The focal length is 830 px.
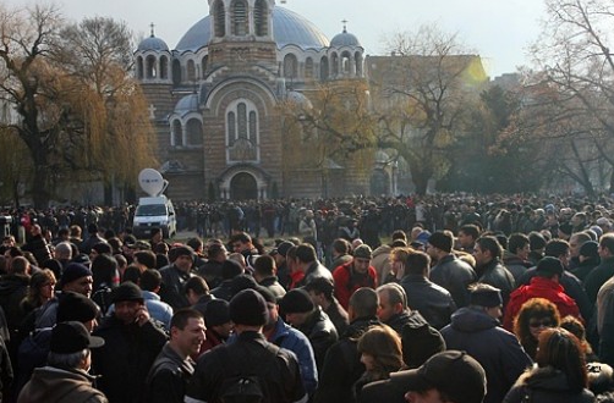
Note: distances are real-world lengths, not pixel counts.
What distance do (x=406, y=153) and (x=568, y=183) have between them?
94.1 feet

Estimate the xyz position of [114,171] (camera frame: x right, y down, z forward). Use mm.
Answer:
(-8794, -1367, 37860)

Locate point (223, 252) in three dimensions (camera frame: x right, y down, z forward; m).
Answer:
(-0.96, 0.58, 9.53)

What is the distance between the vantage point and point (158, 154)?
183 ft

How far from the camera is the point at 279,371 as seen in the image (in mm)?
4682

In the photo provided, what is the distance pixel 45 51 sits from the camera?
37.0 meters

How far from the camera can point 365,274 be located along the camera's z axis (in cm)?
887

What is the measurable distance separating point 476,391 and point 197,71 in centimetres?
6167

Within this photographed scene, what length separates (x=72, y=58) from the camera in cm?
3756

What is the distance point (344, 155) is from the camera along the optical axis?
143ft

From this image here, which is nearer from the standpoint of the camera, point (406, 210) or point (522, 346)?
point (522, 346)

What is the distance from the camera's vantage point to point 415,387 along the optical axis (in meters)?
3.46

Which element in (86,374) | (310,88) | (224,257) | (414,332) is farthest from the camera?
(310,88)

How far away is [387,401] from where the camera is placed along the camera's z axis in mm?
4150

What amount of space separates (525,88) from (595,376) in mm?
28187

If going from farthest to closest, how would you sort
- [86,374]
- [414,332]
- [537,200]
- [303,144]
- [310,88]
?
[310,88], [303,144], [537,200], [414,332], [86,374]

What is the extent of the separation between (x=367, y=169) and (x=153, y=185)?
12563 millimetres

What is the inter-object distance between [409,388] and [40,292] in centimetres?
434

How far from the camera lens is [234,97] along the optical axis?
174ft

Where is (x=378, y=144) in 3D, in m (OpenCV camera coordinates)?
(3.70, -2.94, 43.20)

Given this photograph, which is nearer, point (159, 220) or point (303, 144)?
point (159, 220)

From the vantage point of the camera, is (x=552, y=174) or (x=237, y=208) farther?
(x=552, y=174)

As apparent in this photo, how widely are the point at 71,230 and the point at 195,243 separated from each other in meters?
5.01
